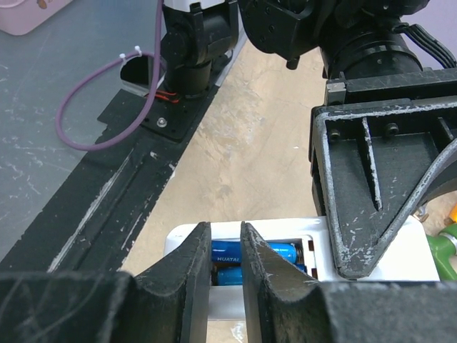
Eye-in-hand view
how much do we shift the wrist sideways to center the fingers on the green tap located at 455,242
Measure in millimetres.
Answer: About 289 millimetres right.
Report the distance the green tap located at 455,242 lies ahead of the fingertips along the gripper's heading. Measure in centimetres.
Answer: 12.3 centimetres ahead.
